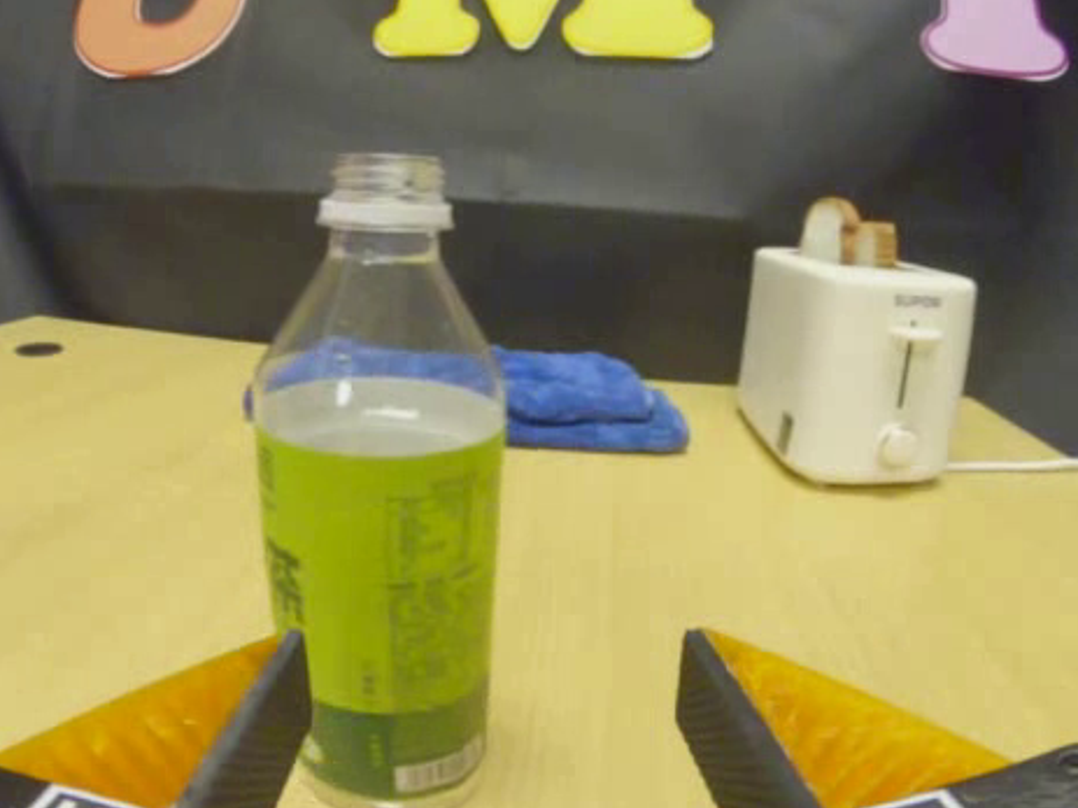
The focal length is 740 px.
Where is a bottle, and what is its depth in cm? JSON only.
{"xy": [380, 376], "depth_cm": 15.7}
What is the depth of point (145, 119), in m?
0.803
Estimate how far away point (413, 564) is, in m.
0.158
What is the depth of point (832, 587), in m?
0.319
